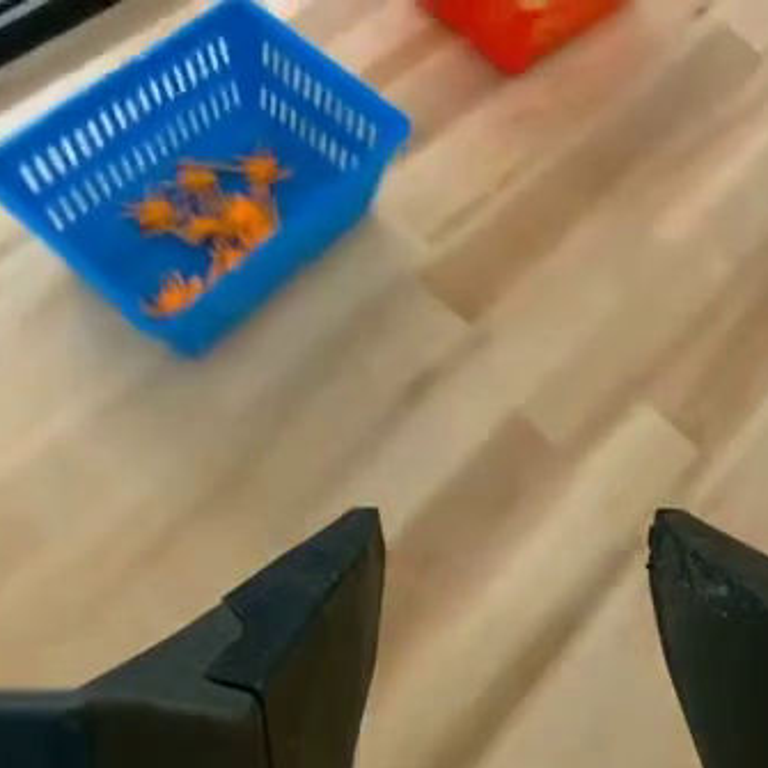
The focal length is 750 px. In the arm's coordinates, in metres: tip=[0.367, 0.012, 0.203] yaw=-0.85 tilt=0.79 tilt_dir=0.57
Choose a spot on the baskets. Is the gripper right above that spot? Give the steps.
Baskets: at (205, 218)
Where the gripper would land: (404, 682)
Gap right in the image ≈ -0.105 m
Gap up in the image ≈ 0.214 m
Image right, in the arm's axes = (cos(yaw), sin(yaw)) = (cos(-0.85), sin(-0.85)) = (0.660, -0.751)
Image up, in the arm's axes = (-sin(yaw), cos(yaw)) = (0.751, 0.660)
Move = gap right × image right + gap up × image up = -0.105 × (0.660, -0.751) + 0.214 × (0.751, 0.660) = (0.091, 0.220) m
Goal = tip + move = (0.367, 0.012) + (0.091, 0.220) = (0.458, 0.232) m
Length of the move = √(0.091² + 0.220²) = 0.238 m
Lined up (within 0.02 m)? 0.238 ≥ 0.02, so no
